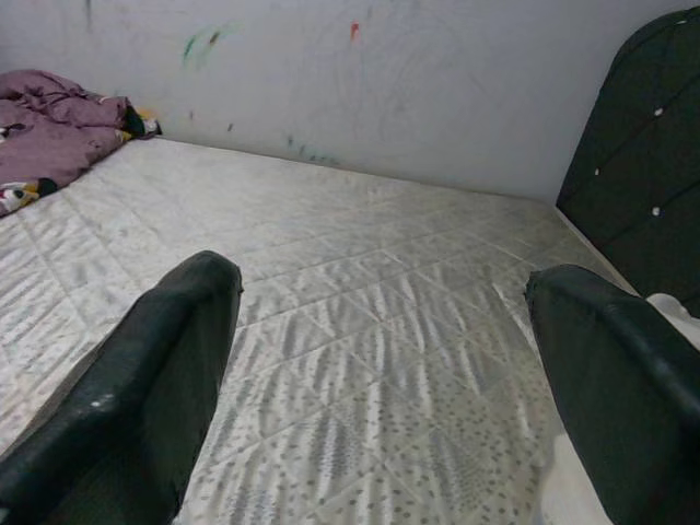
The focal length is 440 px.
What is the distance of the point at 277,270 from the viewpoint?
2.766 ft

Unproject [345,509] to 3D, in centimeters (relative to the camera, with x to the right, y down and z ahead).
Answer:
(-0.4, 26.2, 46.7)

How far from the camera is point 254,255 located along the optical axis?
2.880 feet

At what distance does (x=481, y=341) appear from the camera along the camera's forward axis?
75.3 centimetres

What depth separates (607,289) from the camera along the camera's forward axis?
8.2cm

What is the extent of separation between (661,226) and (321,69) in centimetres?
95.3

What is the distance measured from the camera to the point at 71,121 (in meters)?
1.27

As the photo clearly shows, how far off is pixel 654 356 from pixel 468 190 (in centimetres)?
138.8

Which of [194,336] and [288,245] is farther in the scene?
[288,245]

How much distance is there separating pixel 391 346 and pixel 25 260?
2.082ft

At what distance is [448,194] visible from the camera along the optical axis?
1.34m

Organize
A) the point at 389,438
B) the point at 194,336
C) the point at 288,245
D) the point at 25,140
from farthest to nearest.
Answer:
the point at 25,140 → the point at 288,245 → the point at 389,438 → the point at 194,336

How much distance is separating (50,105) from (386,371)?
1.26 metres

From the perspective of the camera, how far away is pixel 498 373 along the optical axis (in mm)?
688

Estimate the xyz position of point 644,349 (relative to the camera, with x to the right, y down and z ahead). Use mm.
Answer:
(44, 14, 66)

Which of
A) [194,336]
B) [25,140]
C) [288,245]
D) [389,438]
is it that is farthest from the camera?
[25,140]

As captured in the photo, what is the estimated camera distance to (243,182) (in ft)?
3.90

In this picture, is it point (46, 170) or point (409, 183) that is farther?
point (409, 183)

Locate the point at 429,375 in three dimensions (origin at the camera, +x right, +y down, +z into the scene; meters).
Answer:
(0.119, 0.174, 0.662)

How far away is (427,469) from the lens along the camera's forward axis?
52.3cm

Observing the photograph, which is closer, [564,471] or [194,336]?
[194,336]

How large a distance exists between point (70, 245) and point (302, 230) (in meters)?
0.45

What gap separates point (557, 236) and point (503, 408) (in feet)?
2.33
